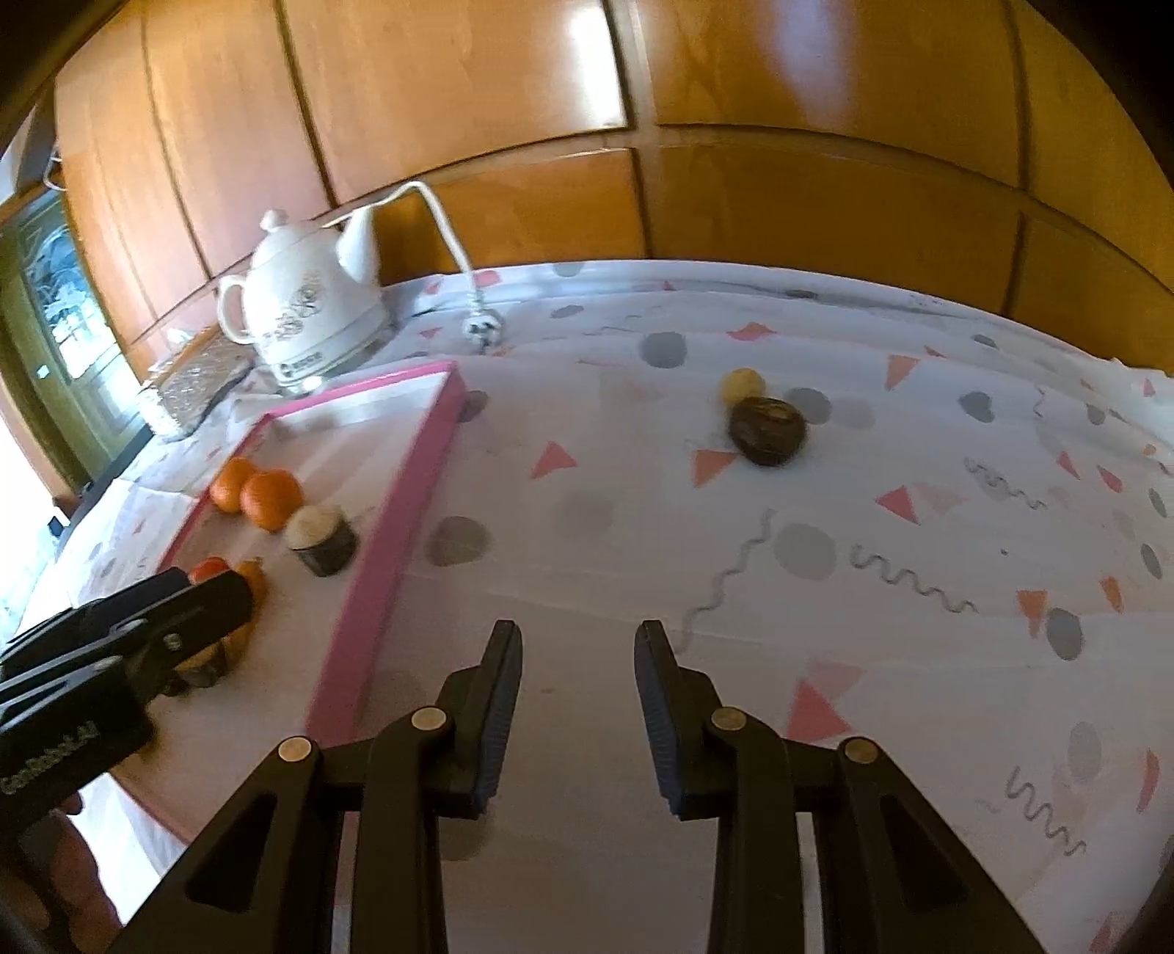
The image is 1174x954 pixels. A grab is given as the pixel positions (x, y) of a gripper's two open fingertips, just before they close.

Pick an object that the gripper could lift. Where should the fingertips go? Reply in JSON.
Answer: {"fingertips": [[707, 429], [822, 454]]}

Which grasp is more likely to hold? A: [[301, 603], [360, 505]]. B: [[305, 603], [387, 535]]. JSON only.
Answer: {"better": "A", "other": "slips"}

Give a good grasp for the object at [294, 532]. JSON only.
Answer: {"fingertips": [[291, 581], [368, 517]]}

